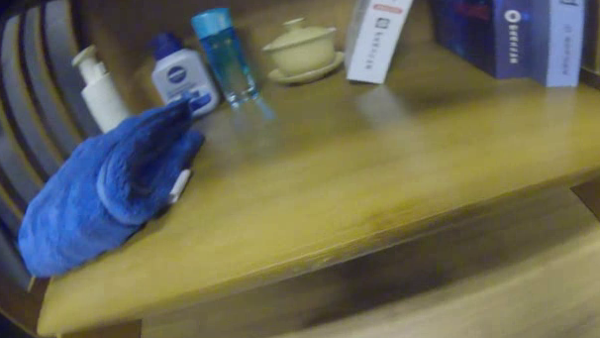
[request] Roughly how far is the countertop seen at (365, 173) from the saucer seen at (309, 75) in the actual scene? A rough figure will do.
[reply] Just about 8in.
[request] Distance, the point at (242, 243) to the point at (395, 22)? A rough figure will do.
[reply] Somewhere around 9in.
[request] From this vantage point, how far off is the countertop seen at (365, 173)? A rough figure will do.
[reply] Maybe 7in.
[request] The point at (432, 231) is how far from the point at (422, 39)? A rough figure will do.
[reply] 14in
